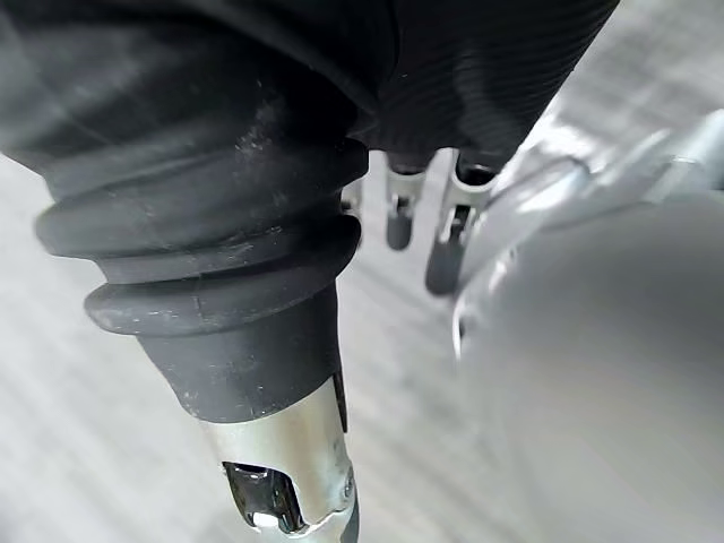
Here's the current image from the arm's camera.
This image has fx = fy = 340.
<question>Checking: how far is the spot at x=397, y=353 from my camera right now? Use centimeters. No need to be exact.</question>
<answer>61 centimeters.</answer>
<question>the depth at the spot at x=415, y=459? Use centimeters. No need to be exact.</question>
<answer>Roughly 63 centimeters.</answer>
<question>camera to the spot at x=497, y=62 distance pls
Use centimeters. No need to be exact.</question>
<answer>The spot at x=497, y=62 sits about 8 centimeters away.</answer>
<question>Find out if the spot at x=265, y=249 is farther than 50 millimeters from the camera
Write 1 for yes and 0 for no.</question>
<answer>1</answer>
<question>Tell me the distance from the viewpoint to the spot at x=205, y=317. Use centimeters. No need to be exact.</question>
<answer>It's about 6 centimeters away.</answer>
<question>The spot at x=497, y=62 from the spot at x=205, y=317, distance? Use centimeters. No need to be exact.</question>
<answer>Roughly 9 centimeters in a straight line.</answer>
